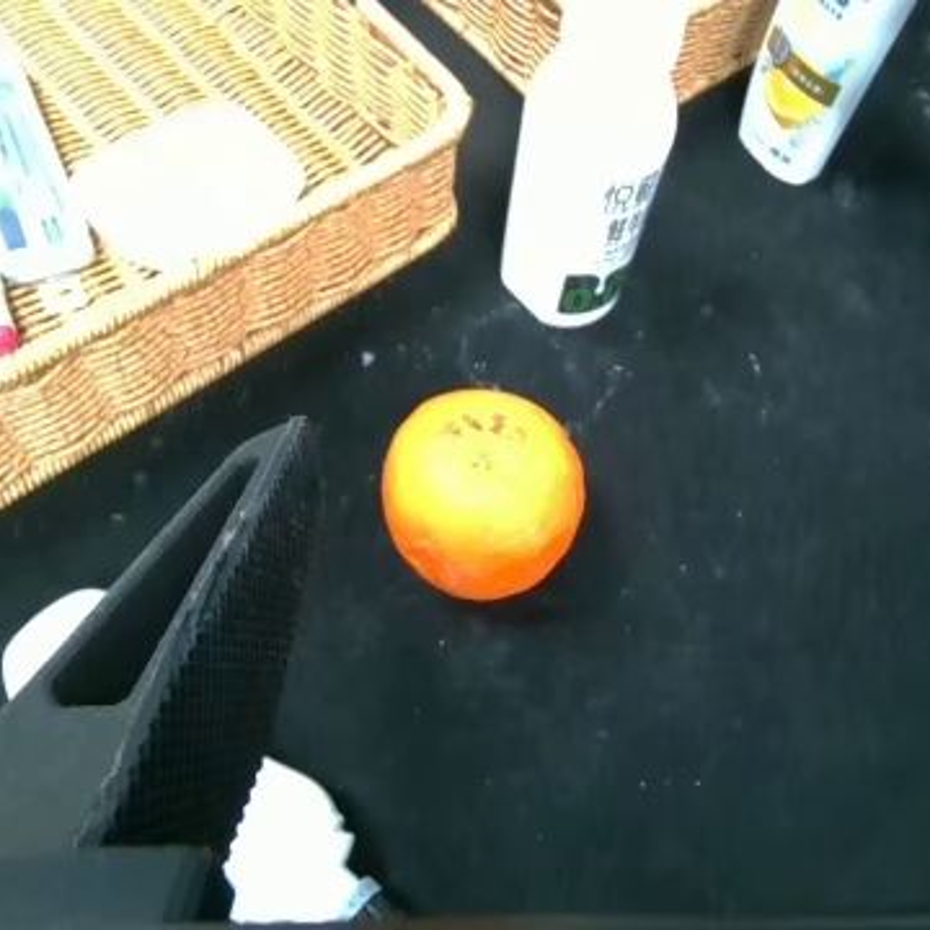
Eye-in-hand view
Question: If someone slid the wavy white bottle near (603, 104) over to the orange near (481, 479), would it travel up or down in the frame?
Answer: down

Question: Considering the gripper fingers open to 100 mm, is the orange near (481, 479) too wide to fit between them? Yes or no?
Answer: no

